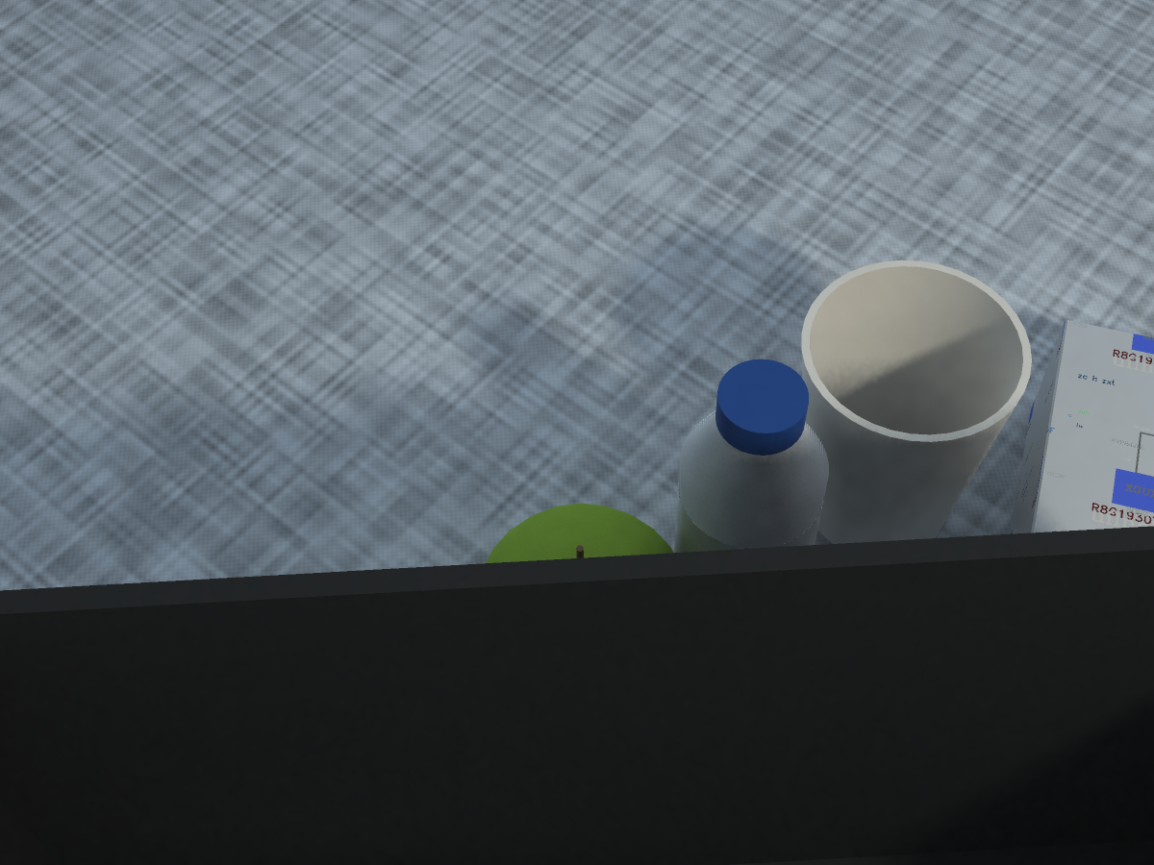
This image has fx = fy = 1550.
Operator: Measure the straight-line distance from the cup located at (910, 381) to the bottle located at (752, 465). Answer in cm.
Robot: 13.6 cm.
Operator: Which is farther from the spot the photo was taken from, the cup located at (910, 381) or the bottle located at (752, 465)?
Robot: The cup.
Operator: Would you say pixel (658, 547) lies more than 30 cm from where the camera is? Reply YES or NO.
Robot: YES.
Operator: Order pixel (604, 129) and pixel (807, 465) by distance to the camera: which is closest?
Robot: Pixel (807, 465).
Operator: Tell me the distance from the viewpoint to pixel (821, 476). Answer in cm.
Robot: 53.5 cm.
